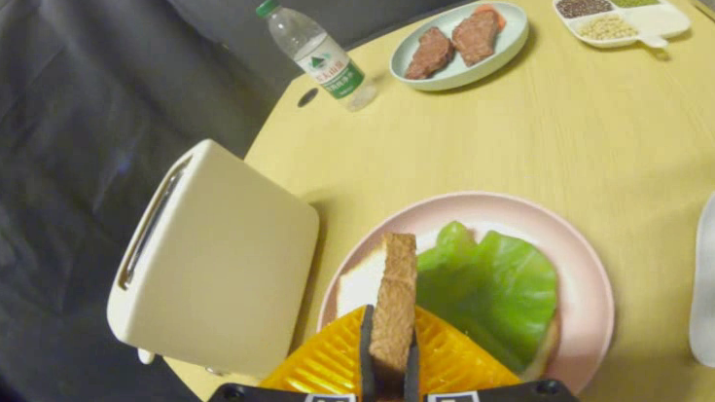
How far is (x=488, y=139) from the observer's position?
0.27 metres

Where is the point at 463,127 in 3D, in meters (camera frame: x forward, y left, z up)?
(0.301, -0.106, 0.085)

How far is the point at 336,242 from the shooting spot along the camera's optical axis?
1.051ft

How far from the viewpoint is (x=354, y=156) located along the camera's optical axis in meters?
0.39

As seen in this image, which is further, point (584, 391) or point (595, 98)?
point (595, 98)

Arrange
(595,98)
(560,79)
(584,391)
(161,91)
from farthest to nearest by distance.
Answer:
(161,91), (560,79), (595,98), (584,391)

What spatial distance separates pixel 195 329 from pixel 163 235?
0.09 meters

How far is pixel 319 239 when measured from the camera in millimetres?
339

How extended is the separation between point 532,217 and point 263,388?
0.19m

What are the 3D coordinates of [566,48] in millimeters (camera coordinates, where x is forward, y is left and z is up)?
(260, -230, 196)

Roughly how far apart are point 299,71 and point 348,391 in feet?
2.73

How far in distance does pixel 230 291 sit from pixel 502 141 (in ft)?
0.92

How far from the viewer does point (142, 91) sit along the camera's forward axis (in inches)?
24.16

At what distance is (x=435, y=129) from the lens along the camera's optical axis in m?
0.32

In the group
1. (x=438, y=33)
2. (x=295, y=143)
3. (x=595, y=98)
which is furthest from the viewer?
(x=295, y=143)

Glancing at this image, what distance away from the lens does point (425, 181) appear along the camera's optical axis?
0.960 ft

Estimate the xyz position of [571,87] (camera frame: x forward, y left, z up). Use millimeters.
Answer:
(238, -204, 125)

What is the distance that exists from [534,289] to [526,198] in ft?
0.29

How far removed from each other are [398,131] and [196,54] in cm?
67.1

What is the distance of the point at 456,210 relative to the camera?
232 mm

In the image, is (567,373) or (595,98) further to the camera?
(595,98)

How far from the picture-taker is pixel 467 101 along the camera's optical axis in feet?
1.05

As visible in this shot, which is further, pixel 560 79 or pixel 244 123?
pixel 244 123
